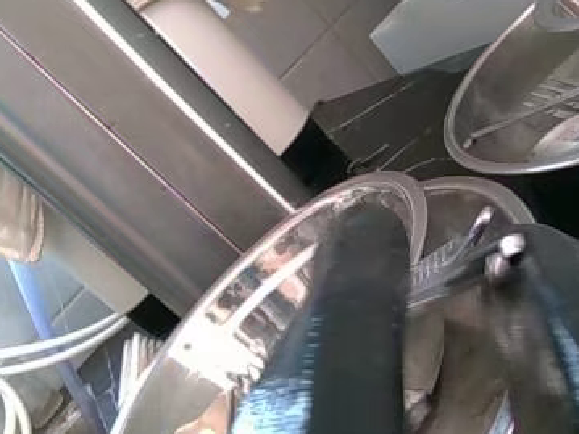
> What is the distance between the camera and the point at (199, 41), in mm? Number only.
460
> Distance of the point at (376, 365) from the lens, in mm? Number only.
63
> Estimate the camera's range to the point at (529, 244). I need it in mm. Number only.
82
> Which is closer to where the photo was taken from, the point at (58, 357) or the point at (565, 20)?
point at (565, 20)
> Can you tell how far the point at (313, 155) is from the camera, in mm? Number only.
499
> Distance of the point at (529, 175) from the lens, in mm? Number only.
208
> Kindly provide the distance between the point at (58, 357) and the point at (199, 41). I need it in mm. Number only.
256
